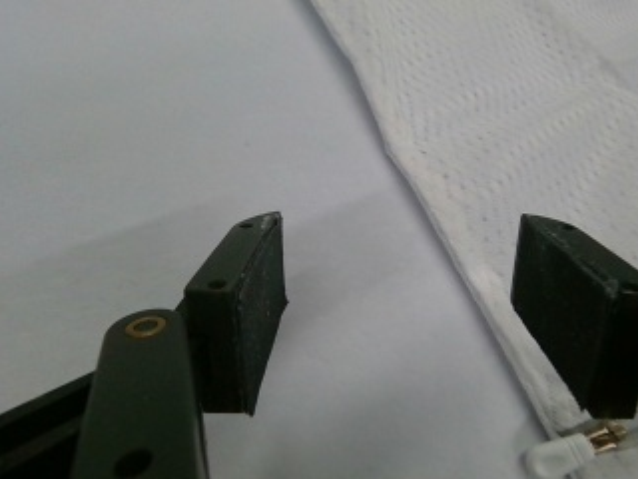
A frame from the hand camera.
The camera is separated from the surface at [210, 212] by 14 cm.
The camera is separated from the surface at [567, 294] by 8 cm.
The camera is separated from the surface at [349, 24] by 18 cm.
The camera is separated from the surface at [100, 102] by 14 cm.
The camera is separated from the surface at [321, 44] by 17 cm.
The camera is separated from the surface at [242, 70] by 16 cm.
